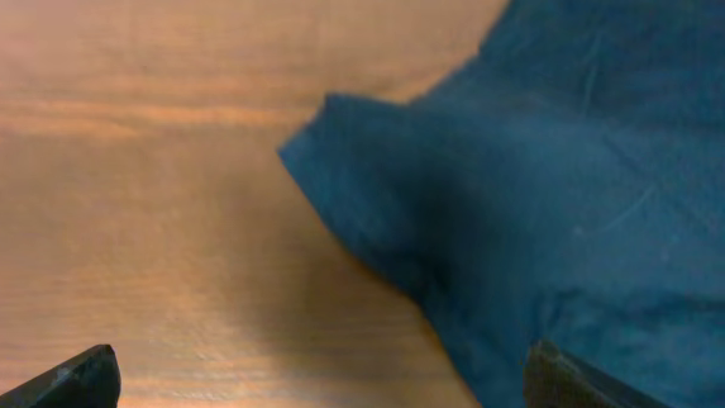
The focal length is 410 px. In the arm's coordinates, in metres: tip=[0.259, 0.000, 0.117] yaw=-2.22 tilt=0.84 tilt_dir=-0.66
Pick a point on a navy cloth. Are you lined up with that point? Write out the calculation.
Navy cloth: at (520, 191)
Spot straight below the gripper: (312, 392)
Gap right in the image: about 0.116 m
Gap up in the image: about 0.105 m
Image right, in the arm's axes = (cos(yaw), sin(yaw)) = (cos(-2.22), sin(-2.22)) = (-0.605, -0.797)
Image up, in the arm's axes = (-sin(yaw), cos(yaw)) = (0.797, -0.605)
Move = gap right * image right + gap up * image up = 0.116 * (-0.605, -0.797) + 0.105 * (0.797, -0.605) = (0.014, -0.156) m
Target = tip + move = (0.259, 0.000) + (0.014, -0.156) = (0.273, -0.156) m
Length of the move = sqrt(0.014^2 + (-0.156)^2) = 0.157 m
Lined up (within 0.02 m)? 0.157 >= 0.02, so no
